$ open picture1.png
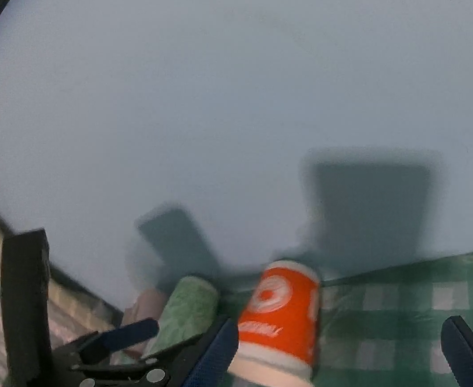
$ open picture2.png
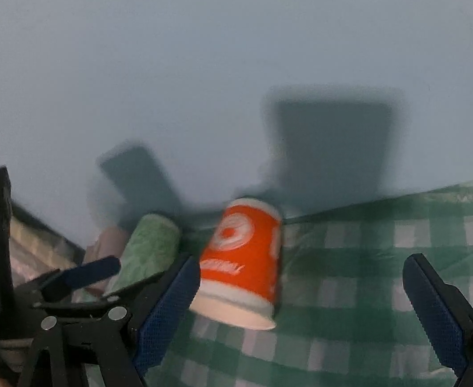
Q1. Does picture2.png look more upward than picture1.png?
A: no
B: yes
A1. A: no

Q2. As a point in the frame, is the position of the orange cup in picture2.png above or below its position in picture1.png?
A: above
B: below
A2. A: above

